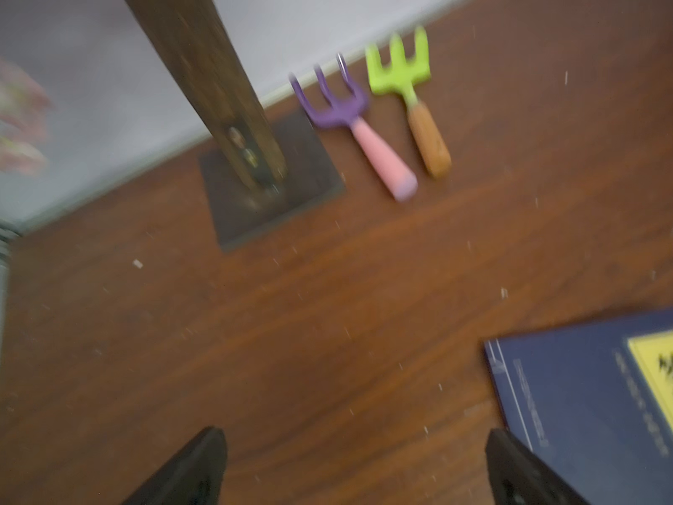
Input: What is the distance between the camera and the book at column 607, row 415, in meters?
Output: 0.167
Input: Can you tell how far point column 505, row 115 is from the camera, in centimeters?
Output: 29.6
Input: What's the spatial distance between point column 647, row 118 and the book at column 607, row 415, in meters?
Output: 0.264
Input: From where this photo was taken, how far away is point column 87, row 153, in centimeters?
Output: 39.5
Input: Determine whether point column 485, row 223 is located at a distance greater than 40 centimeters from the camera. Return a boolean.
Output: false
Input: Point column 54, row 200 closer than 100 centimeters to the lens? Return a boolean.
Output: true
